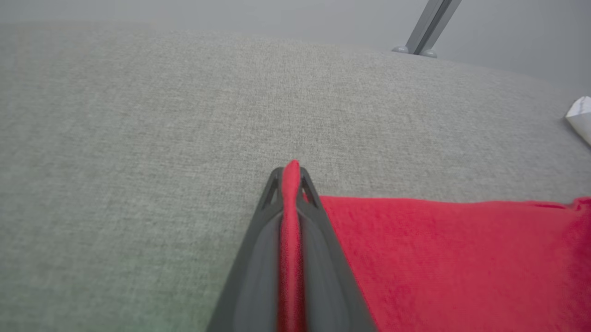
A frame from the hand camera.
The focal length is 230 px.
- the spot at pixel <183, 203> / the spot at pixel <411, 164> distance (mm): 120
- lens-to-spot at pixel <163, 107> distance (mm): 137
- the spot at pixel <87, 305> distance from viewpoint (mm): 75
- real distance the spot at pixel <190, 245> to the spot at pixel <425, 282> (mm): 94
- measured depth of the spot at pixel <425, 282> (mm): 87
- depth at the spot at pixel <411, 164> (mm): 128
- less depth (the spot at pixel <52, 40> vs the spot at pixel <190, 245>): spot at pixel <190, 245>
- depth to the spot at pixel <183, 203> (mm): 100
